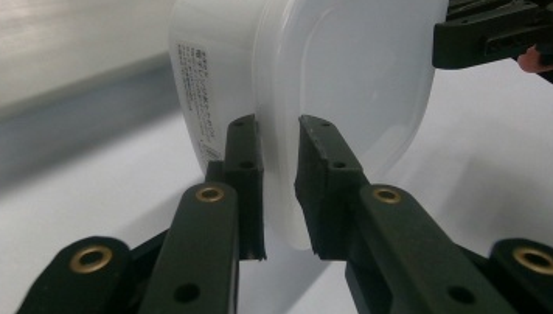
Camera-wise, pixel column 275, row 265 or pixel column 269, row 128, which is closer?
Pretty sure it's pixel column 269, row 128.
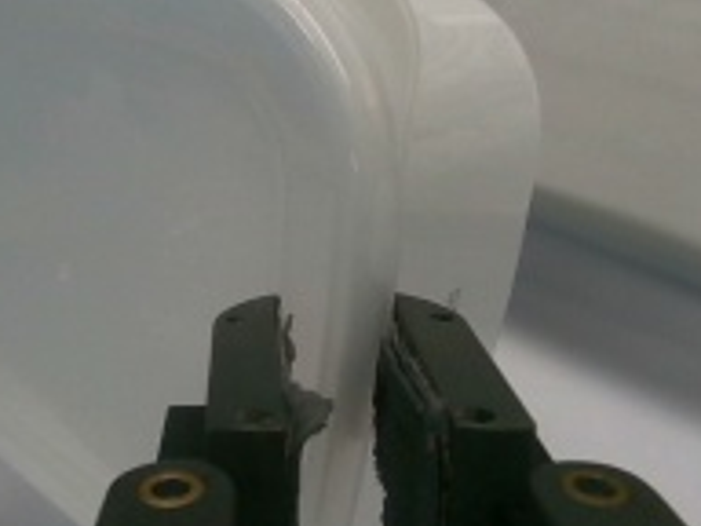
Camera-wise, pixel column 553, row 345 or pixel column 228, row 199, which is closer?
Pretty sure it's pixel column 228, row 199.
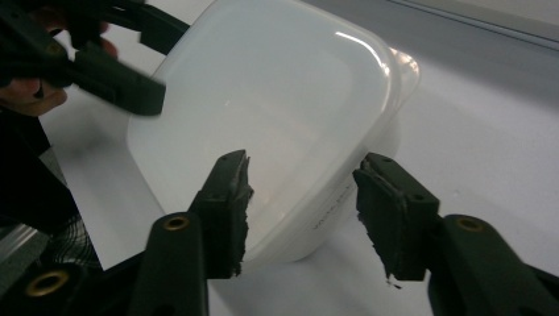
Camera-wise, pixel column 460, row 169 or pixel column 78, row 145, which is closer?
Pretty sure it's pixel column 460, row 169.
